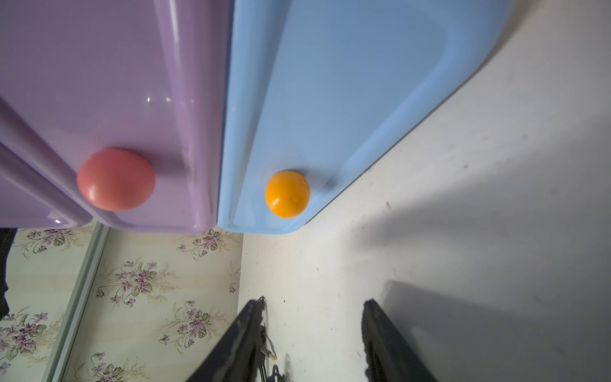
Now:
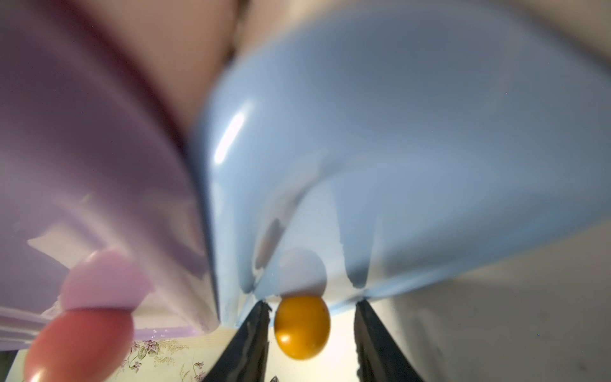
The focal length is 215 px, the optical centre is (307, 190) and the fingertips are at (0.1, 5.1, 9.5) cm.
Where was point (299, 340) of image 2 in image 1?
[285, 197]
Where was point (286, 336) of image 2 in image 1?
[276, 199]
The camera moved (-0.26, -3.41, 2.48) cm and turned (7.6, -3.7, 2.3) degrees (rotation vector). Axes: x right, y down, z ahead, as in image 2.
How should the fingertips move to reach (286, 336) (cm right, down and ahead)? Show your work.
Same point in image 1: (276, 199)
Lens distortion: small, but non-square pixels can throw off triangulation
Depth ≈ 9.0 cm
Right of the camera ≈ -0.9 cm
Down from the camera ≈ 5.7 cm
From the fingertips = (right, down, depth) - fingertips = (-0.9, 5.7, 9.0) - (0.1, 5.1, 9.5) = (-1.0, 0.6, -0.5) cm
If I closed now, would that point be between the fingertips? yes
